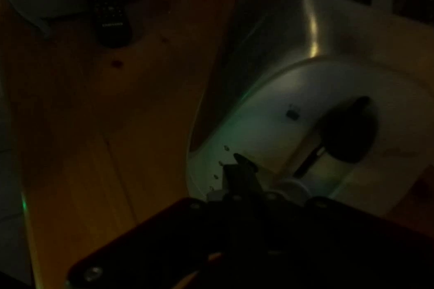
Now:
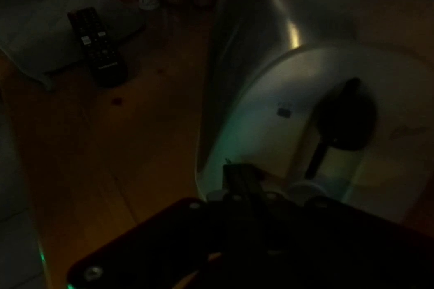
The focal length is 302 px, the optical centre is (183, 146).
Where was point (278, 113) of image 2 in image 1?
[287, 114]
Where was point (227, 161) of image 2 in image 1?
[225, 148]
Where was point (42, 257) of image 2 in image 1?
[24, 205]
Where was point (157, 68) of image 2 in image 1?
[161, 37]
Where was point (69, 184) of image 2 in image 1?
[59, 140]
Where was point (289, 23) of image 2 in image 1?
[312, 30]
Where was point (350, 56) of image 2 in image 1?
[365, 75]
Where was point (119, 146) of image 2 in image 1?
[113, 110]
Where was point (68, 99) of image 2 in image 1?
[66, 52]
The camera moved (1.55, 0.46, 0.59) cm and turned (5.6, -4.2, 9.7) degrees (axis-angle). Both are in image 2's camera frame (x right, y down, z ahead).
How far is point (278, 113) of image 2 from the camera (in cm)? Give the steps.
Same point in image 1: (287, 114)
Lens distortion: small
With the camera's turn undone = (287, 114) rotated by (-5.6, 4.2, -9.7) degrees = (307, 124)
Disparity in x = 307 - 278 = 29 px
Pixels from centre = 307 - 183 = 124 px
Depth = (focal length × move right - pixels from centre × move ahead) / disparity = (302 × 1.55 - 124 × 0.59) / 29 = (468.1 - 73.16) / 29 = 394.94 / 29 = 13.6 cm
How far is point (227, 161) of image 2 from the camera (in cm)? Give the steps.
Same point in image 1: (225, 148)
Lens distortion: small
With the camera's turn undone = (225, 148) rotated by (-5.6, 4.2, -9.7) degrees = (250, 169)
Disparity in x = 250 - 227 = 23 px
Pixels from centre = 250 - 183 = 67 px
Depth = (focal length × move right - pixels from centre × move ahead) / disparity = (302 × 1.55 - 67 × 0.59) / 23 = (468.1 - 39.53) / 23 = 428.57 / 23 = 18.6 cm
